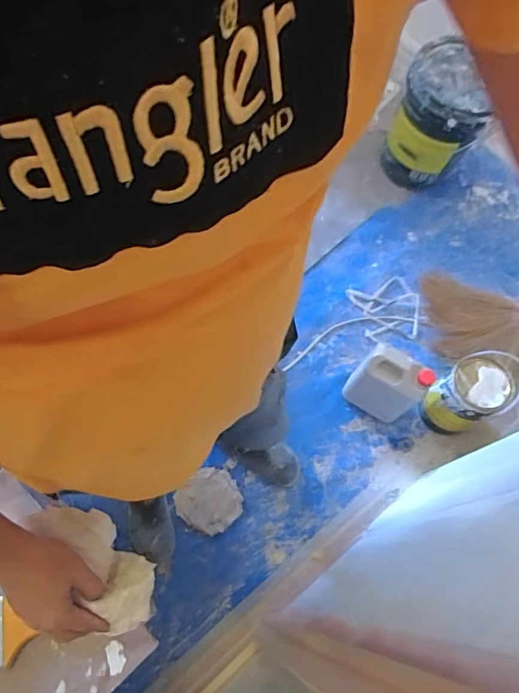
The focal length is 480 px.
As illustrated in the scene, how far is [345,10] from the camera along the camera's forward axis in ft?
0.60

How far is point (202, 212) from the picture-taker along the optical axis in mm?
194

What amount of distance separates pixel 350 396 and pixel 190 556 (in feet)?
2.14

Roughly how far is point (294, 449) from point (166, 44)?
4.090 feet

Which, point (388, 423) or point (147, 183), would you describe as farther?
point (388, 423)

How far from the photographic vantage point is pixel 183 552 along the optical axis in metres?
1.17

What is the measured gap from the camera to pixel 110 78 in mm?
146

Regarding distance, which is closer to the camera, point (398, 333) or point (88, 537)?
point (88, 537)

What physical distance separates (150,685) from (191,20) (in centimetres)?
127.3

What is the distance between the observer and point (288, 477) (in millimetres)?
1280

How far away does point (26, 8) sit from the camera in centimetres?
12.7

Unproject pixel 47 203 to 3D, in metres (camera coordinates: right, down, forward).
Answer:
(-0.071, -0.046, 0.163)

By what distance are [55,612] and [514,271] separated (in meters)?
1.69

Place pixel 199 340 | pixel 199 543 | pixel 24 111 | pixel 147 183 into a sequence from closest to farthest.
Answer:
pixel 24 111
pixel 147 183
pixel 199 340
pixel 199 543

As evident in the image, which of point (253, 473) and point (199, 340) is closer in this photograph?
point (199, 340)

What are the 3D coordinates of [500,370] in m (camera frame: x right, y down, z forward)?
(0.605, 0.082, 1.317)

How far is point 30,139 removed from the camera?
14.7 cm

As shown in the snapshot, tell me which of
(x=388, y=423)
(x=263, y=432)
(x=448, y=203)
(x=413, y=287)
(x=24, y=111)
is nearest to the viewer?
(x=24, y=111)

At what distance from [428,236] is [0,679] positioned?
1.74 metres

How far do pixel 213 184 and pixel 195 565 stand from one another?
1.18 meters

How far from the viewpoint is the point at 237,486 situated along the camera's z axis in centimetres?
126.4

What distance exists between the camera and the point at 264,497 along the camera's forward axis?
4.172 feet

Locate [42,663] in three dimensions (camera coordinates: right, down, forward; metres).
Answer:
(-0.292, 0.427, 0.545)
